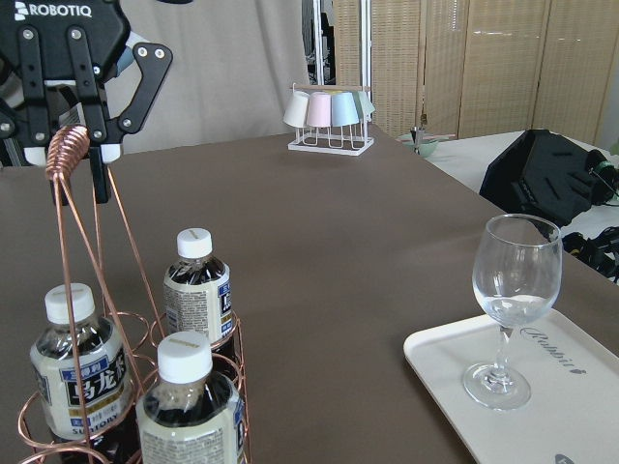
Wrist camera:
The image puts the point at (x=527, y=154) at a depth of 96.7 cm.
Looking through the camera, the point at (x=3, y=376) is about 56.3 cm away.
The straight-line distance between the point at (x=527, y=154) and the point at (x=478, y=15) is 141.4 cm.
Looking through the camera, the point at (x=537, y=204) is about 87.9 cm away.
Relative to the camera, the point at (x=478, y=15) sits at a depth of 206.9 cm.
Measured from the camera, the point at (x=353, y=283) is 69.5 cm away.
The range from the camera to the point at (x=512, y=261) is 39.4 cm.
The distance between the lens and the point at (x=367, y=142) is 129.3 cm.
